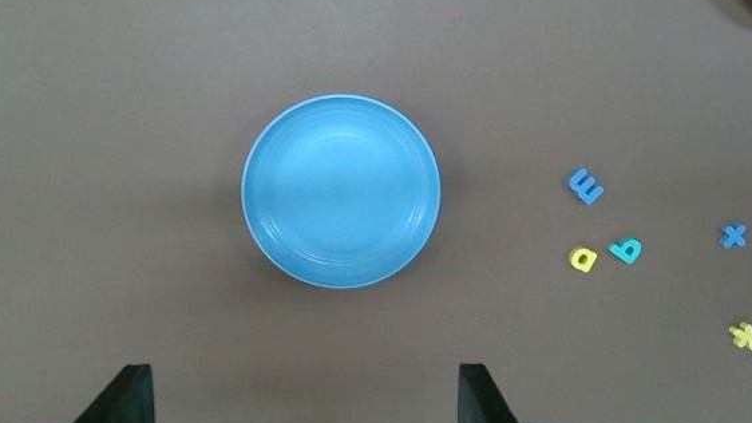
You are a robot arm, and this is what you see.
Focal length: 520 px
Prompt: I need the approach-axis distance from the fingertips to the blue plate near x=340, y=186. Use inches. No need to be exact. Just the number.
Response: 15

Prompt: Is the blue plate right of the gripper or left of it?
Response: right

